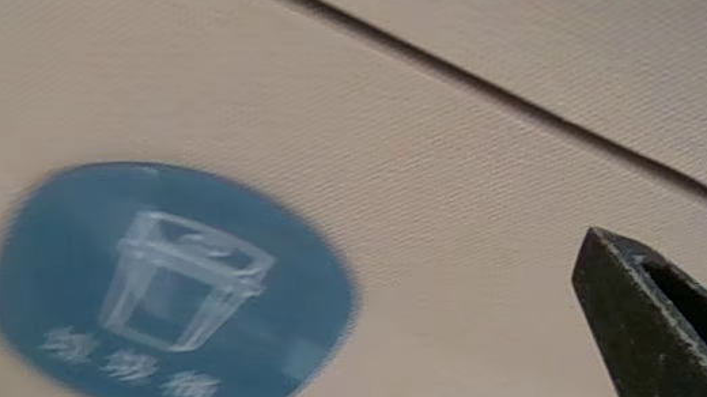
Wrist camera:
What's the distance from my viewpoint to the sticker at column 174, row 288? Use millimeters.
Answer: Roughly 218 millimeters.
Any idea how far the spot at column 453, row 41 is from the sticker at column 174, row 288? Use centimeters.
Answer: Somewhere around 9 centimeters.
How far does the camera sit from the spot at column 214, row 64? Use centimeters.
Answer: 18 centimeters.
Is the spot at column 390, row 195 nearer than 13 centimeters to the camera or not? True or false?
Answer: false
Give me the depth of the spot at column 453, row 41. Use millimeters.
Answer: Close to 191 millimeters.
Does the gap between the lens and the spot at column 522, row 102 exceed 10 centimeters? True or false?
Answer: true
